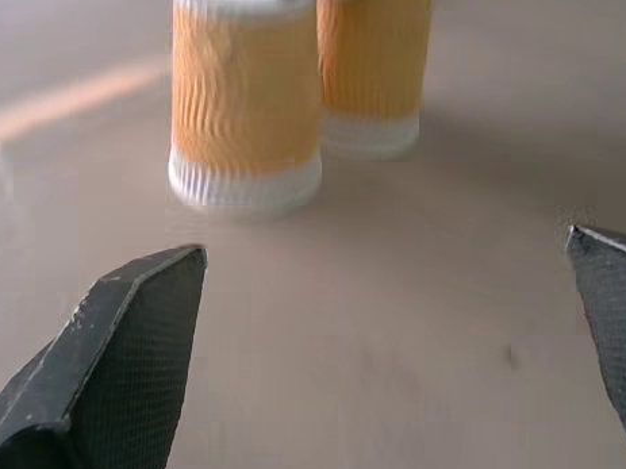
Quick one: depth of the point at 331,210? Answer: It's roughly 25.5 cm from the lens.
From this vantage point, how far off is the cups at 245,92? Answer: Around 21.2 cm.
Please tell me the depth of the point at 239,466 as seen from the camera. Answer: I'd say 16.2 cm.
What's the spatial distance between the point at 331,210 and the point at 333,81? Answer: Somewhere around 6.7 cm.
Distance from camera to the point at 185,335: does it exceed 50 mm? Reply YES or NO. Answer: YES
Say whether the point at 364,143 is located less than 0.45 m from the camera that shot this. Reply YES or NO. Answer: YES
